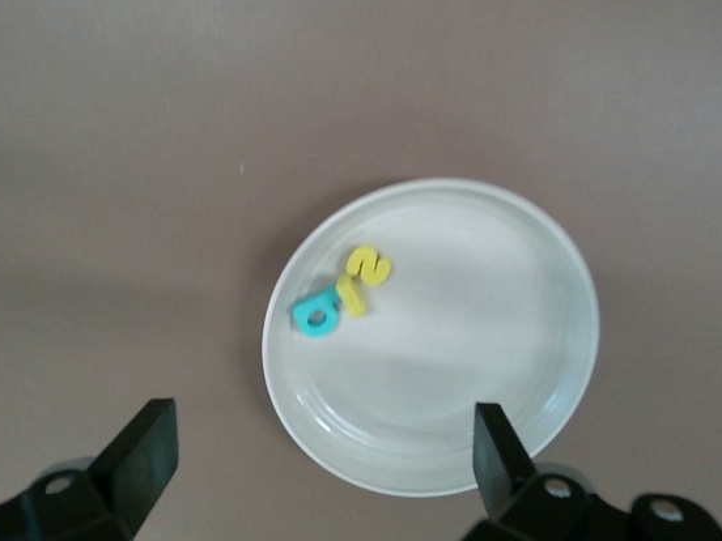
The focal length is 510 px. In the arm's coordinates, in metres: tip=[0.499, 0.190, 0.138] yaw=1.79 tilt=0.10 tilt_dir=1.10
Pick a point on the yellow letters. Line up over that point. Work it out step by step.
Yellow letters: at (362, 277)
Going straight down, the gripper lands at: (323, 290)
Error right in the image ≈ 0.023 m
Error up in the image ≈ 0.007 m
Image right, in the arm's axes = (cos(yaw), sin(yaw)) = (cos(1.79), sin(1.79)) = (-0.217, 0.976)
Image up, in the arm's axes = (-sin(yaw), cos(yaw)) = (-0.976, -0.217)
Move = error right × image right + error up × image up = 0.023 × (-0.217, 0.976) + 0.007 × (-0.976, -0.217) = (-0.012, 0.021) m
New position = tip + move = (0.499, 0.190) + (-0.012, 0.021) = (0.487, 0.211) m
Distance to move = √((-0.012)² + 0.021²) = 0.024 m
Lined up before the move (within 0.02 m)? 0.024 ≥ 0.02, so no
